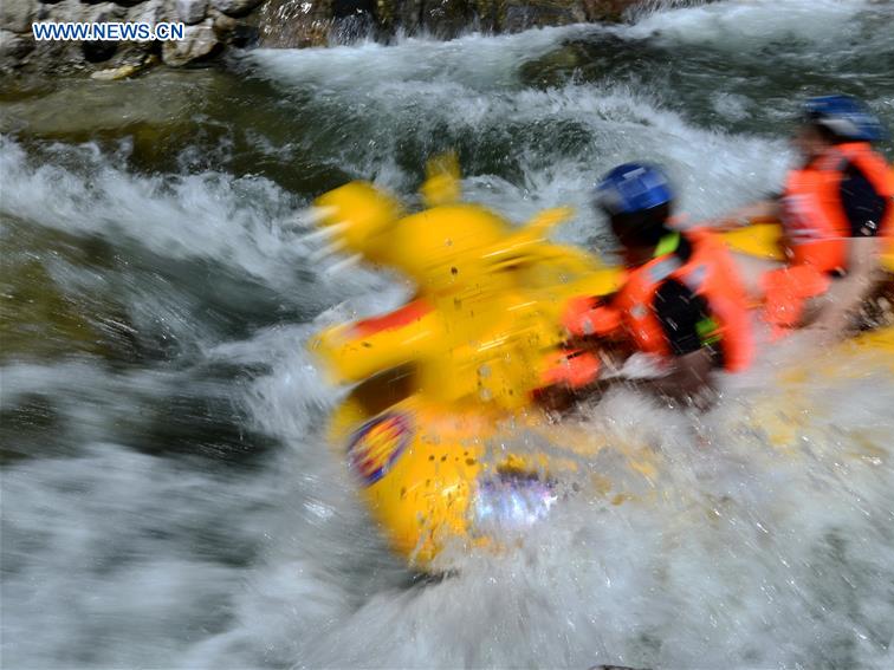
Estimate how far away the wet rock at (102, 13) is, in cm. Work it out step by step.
Edge pixels: (86, 12), (126, 12)
Real size ≈ 33.3 cm
Size in the image = 126 - 86 = 40 px
Focal length ≈ 820 px
Depth = focal length * real size / size in the image = 820 * 33.3 / 40 = 682.6 cm
